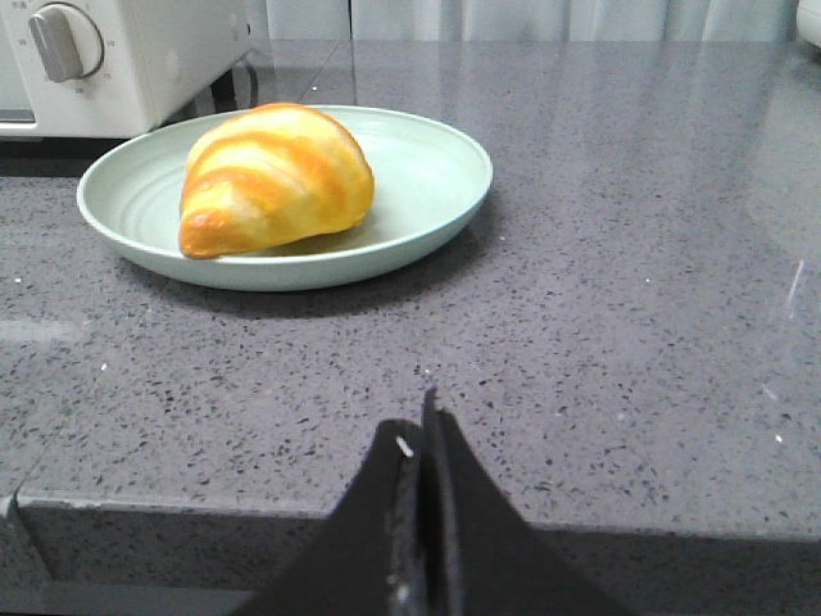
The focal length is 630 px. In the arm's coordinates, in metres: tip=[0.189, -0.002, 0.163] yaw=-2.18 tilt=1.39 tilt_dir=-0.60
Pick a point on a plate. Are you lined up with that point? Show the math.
Plate: pixel (436, 193)
Spot straight below the gripper: below the image
Error right in the image ≈ 0.010 m
Error up in the image ≈ 0.231 m
Image right, in the arm's axes = (cos(yaw), sin(yaw)) = (cos(-2.18), sin(-2.18)) = (-0.572, -0.820)
Image up, in the arm's axes = (-sin(yaw), cos(yaw)) = (0.820, -0.572)
Move = error right × image right + error up × image up = 0.010 × (-0.572, -0.820) + 0.231 × (0.820, -0.572) = (0.184, -0.140) m
New position = tip + move = (0.189, -0.002) + (0.184, -0.140) = (0.373, -0.142) m
Distance to move = √(0.184² + (-0.140)²) = 0.231 m
Lined up (within 0.02 m)? 0.231 ≥ 0.02, so no
